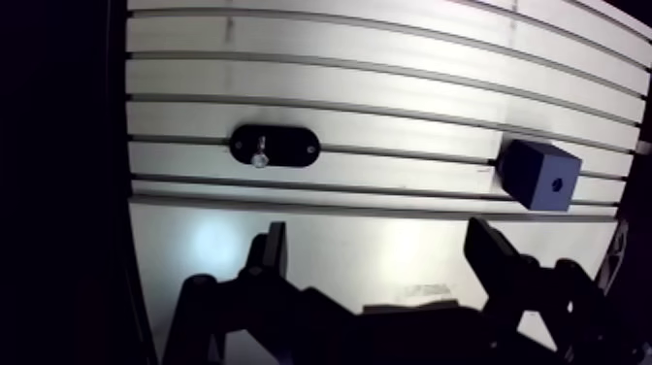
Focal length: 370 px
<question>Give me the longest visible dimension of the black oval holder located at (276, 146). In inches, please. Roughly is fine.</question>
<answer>4 inches.</answer>
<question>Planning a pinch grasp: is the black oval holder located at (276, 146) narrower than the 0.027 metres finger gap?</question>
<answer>No.</answer>
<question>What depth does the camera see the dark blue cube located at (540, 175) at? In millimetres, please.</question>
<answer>393 millimetres.</answer>
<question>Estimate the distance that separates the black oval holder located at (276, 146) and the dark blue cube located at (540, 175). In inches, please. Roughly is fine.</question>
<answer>13 inches.</answer>
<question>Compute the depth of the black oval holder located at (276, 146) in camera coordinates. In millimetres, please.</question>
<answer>419 millimetres.</answer>
